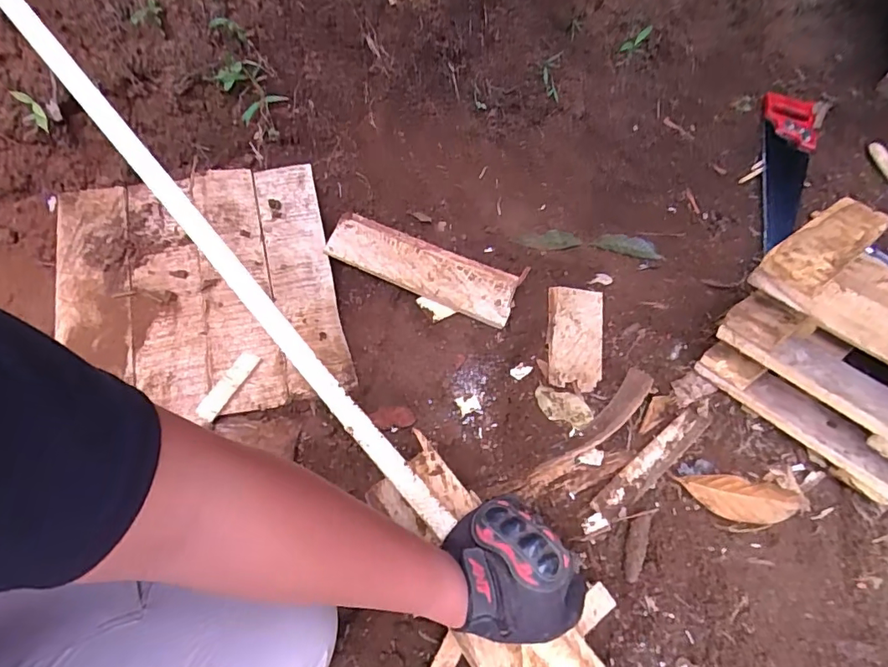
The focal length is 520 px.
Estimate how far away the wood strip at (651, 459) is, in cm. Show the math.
Edges: (599, 512), (708, 406)
Physical size ≈ 18.2 cm
Size in pixels = sqrt((708 - 599)^2 + (512 - 406)^2) = 152 px
Distance = focal length * physical size / size in pixels = 520 * 18.2 / 152 = 62.3 cm
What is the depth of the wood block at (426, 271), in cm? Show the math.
Edges: (332, 231), (513, 300)
Physical size ≈ 28.3 cm
Size in pixels = sqrt((513 - 332)^2 + (300 - 231)^2) = 194 px
Distance = focal length * physical size / size in pixels = 520 * 28.3 / 194 = 75.9 cm
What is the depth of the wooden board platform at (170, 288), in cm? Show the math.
Edges: (54, 290), (335, 290)
Physical size ≈ 39.2 cm
Size in pixels = 335 - 54 = 281 px
Distance = focal length * physical size / size in pixels = 520 * 39.2 / 281 = 72.5 cm
